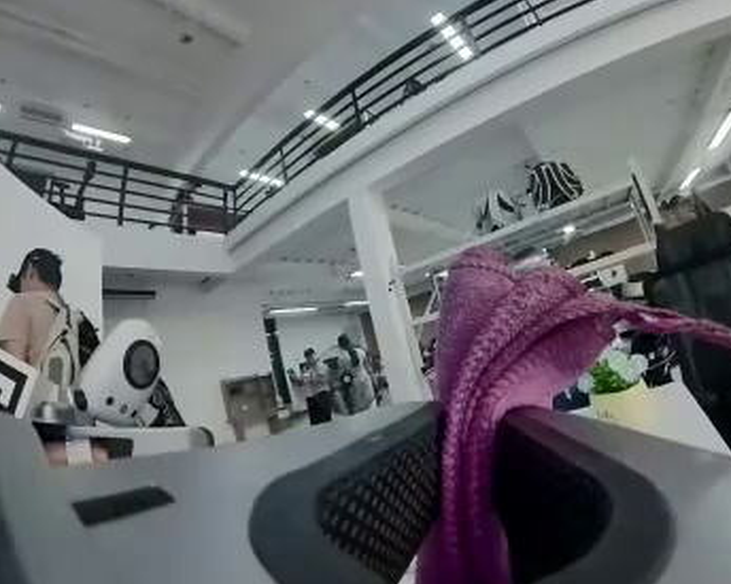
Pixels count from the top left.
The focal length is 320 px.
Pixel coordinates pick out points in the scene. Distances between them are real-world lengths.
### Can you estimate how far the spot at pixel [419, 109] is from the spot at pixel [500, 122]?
63.8 cm

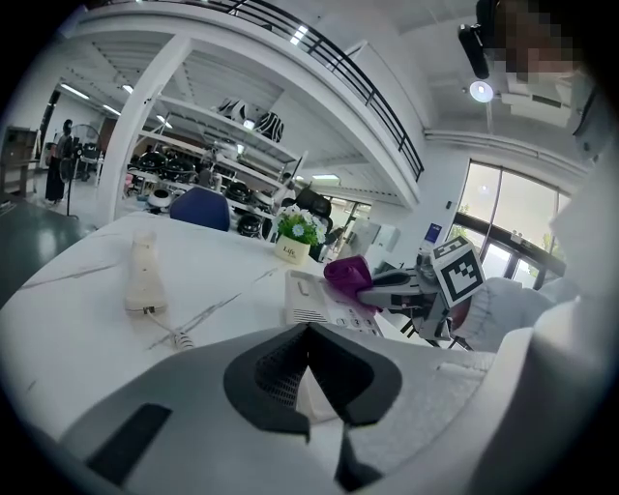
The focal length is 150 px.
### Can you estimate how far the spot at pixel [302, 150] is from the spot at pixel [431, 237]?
392.9 cm

